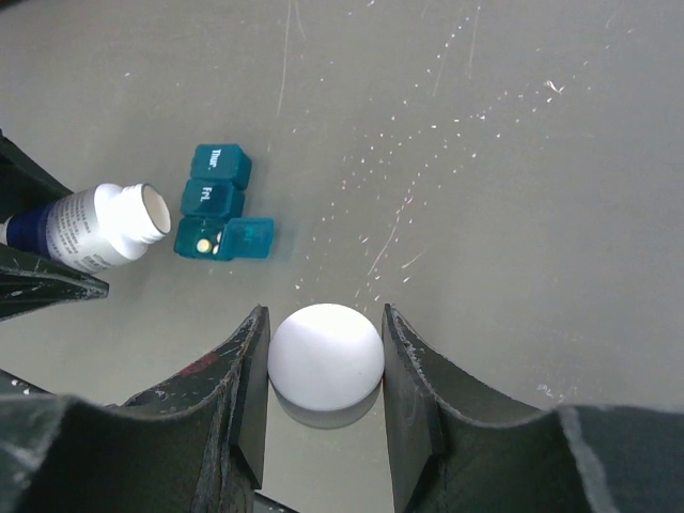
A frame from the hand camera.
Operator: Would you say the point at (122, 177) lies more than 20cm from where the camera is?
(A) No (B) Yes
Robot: (B)
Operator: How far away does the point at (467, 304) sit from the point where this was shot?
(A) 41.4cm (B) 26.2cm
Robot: (B)
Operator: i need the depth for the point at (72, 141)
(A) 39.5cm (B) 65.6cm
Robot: (A)
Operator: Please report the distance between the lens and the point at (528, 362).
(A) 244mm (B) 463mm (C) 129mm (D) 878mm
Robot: (A)
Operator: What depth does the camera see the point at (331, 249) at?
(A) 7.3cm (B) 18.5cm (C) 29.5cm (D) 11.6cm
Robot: (C)
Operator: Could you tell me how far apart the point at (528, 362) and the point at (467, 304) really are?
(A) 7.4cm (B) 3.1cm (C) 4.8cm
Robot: (C)
